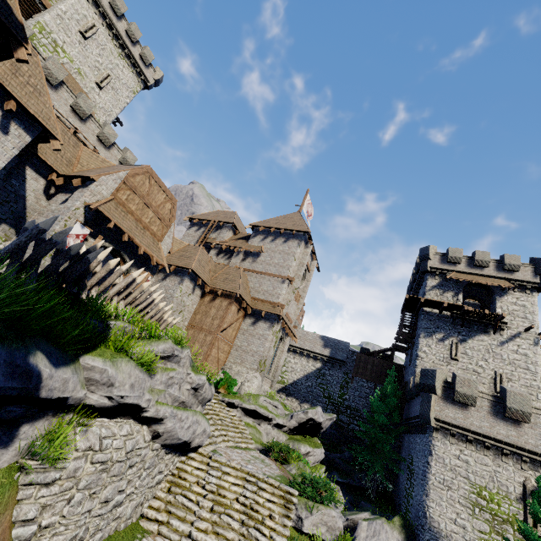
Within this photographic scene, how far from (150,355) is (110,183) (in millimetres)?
10906

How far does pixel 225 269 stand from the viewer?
2592 centimetres

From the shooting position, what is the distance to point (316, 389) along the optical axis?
35281 mm

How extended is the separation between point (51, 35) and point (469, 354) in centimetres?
5162

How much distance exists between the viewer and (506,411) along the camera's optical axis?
18.5 meters

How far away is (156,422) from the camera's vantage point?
28.7 ft

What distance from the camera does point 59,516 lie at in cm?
589

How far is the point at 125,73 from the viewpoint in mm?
34125

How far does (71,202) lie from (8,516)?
41.6 ft

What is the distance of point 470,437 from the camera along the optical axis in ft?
61.3

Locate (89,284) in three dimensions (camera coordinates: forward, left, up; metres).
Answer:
(8.90, 5.96, -0.46)

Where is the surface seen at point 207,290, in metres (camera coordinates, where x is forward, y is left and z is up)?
(22.97, 5.35, -1.69)

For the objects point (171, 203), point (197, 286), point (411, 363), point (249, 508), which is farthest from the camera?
point (411, 363)

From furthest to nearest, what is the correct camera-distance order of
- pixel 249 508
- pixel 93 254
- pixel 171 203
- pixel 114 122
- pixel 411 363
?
pixel 114 122 > pixel 411 363 > pixel 171 203 > pixel 249 508 > pixel 93 254

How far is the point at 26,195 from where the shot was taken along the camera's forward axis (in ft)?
45.3

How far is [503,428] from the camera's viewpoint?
1841 centimetres

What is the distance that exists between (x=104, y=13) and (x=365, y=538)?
54.3 metres

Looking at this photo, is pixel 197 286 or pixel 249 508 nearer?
pixel 249 508

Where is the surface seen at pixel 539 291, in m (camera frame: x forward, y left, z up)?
(27.33, -27.20, -2.09)

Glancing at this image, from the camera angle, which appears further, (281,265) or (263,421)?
(281,265)

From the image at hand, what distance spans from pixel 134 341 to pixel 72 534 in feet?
14.1

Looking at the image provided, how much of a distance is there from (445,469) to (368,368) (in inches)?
642

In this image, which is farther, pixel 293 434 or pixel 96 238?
pixel 293 434
